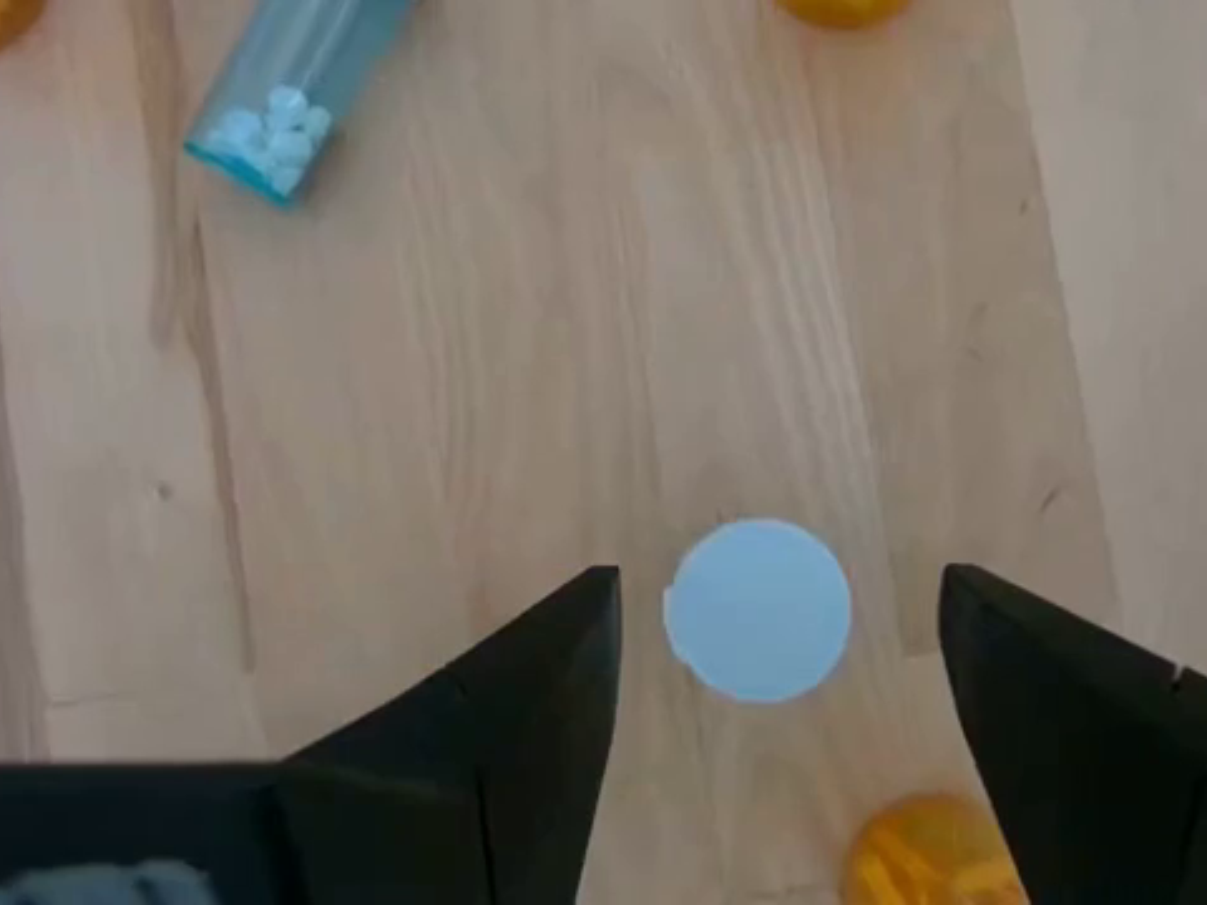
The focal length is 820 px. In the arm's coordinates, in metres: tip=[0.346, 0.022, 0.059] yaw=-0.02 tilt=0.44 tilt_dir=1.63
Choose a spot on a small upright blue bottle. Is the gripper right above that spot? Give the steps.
Small upright blue bottle: pixel (758, 607)
Spot straight below the gripper: (774, 589)
Offset right in the picture: about -0.003 m
Offset up in the picture: about -0.003 m
Picture right, in the arm's axes = (cos(yaw), sin(yaw)) = (cos(-0.02), sin(-0.02)) = (1.000, -0.020)
Picture up, in the arm's axes = (-sin(yaw), cos(yaw)) = (0.020, 1.000)
Move = offset right * picture right + offset up * picture up = -0.003 * (1.000, -0.020) + (-0.003) * (0.020, 1.000) = (-0.003, -0.003) m
Target = tip + move = (0.346, 0.022) + (-0.003, -0.003) = (0.343, 0.019) m
Distance to move = sqrt((-0.003)^2 + (-0.003)^2) = 0.004 m
Lined up (within 0.02 m)? 0.004 < 0.02, so yes
